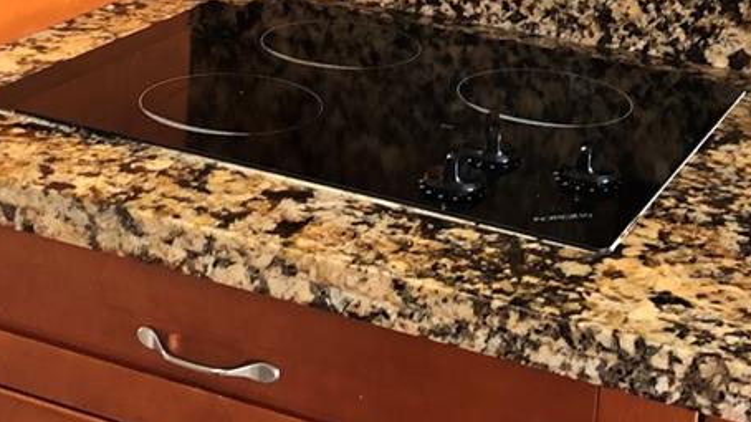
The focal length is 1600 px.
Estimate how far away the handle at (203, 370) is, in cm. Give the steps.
Endpoints: (135, 337), (279, 381)
Real size ~ 11.6 cm
Size in the image = sqrt((279 - 135)**2 + (381 - 337)**2) = 151 px
Distance = focal length * real size / size in the image = 1600 * 11.6 / 151 = 122.9 cm
